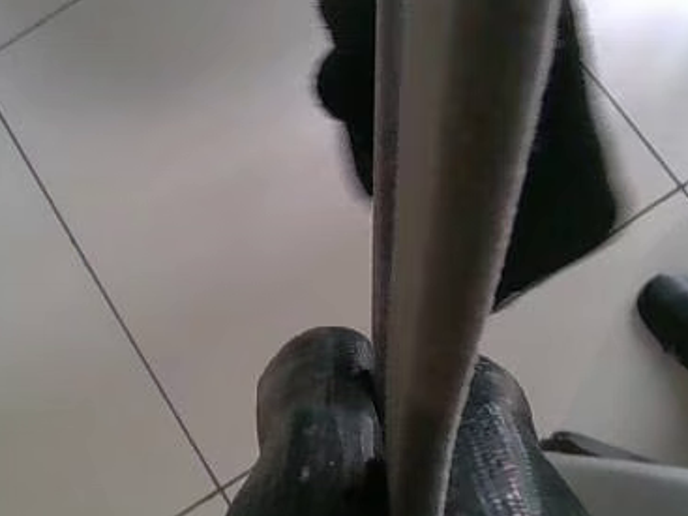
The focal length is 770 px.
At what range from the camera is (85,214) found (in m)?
0.819

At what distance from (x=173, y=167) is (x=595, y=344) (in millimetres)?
486

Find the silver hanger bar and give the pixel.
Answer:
(441, 186)

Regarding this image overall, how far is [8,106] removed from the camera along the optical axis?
84.6cm

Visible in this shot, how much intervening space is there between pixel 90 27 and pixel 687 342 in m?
0.727

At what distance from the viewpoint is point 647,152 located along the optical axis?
82.6 cm

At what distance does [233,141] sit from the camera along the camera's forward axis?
83.8 centimetres

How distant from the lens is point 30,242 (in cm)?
81.3

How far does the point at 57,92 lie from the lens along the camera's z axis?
0.850 metres

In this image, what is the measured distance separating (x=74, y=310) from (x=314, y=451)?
0.785 metres

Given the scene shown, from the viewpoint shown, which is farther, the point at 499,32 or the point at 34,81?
the point at 34,81

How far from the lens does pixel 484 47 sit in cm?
5.2

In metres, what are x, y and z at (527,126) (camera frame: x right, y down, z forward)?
(0.013, -0.009, 0.056)

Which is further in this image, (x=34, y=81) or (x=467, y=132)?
(x=34, y=81)

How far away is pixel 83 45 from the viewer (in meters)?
0.861

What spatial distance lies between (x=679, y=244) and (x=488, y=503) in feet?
2.679

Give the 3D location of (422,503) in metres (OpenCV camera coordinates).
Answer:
(0.006, 0.020, 0.059)
